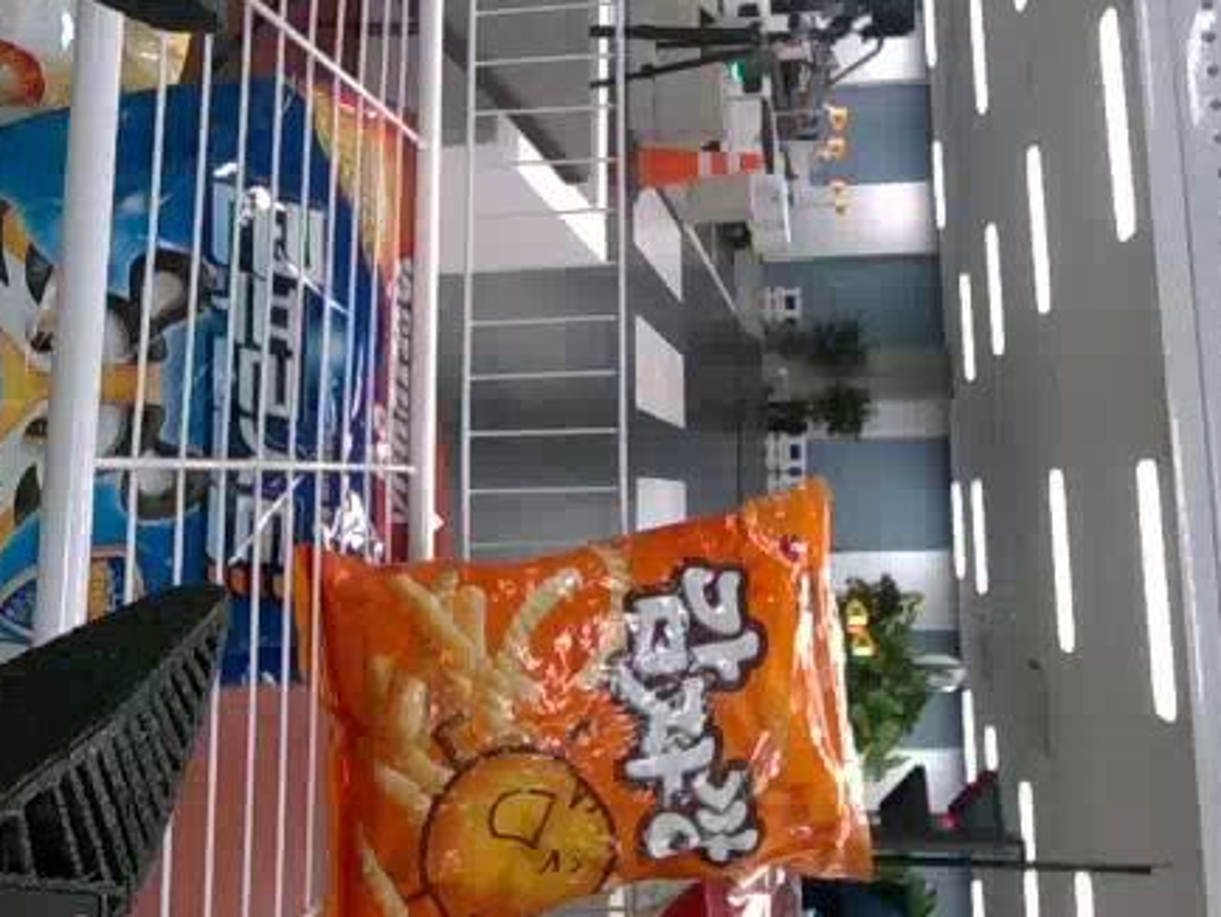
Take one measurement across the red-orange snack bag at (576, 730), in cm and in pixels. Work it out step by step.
Physical span ~ 21.0 cm
Edges: (331, 767), (843, 691)
Apparent span = sqrt((843 - 331)**2 + (767 - 691)**2) = 518 px
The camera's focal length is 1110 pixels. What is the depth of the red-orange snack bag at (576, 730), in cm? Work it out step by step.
Depth = focal length * physical span / apparent span = 1110 * 21.0 / 518 = 45.0 cm
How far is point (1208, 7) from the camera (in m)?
0.503
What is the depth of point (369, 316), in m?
0.513
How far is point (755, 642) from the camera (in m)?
0.459
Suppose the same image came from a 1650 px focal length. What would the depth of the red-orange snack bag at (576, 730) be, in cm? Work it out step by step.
Depth = focal length * physical span / apparent span = 1650 * 21.0 / 518 = 66.9 cm
